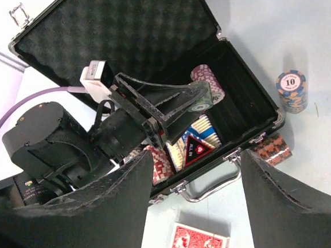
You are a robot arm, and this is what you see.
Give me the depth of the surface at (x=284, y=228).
The camera is 6.9 cm from the surface at (x=284, y=228).
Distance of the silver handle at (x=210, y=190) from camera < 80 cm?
Yep
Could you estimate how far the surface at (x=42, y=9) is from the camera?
The depth is 64.9 cm.
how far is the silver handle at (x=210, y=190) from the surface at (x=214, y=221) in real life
Somewhere around 4.9 cm.
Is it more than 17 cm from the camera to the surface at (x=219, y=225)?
Yep
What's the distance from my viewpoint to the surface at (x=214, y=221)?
38.4 cm, roughly.
